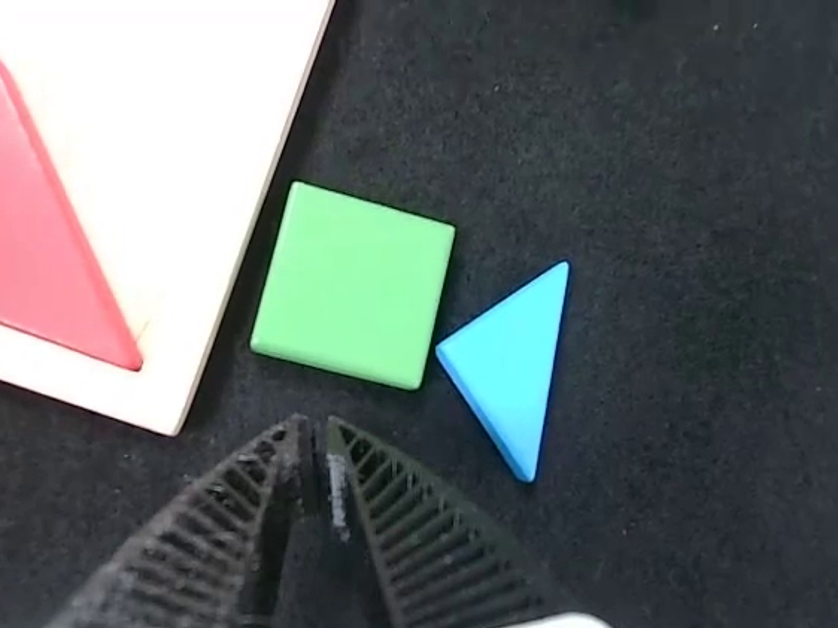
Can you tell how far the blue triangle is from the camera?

14.8 cm.

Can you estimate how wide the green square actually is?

3.6 cm.

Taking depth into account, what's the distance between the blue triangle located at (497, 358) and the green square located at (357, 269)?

3.6 cm.

